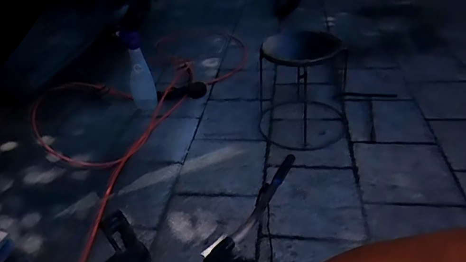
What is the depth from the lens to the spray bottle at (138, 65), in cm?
127.3
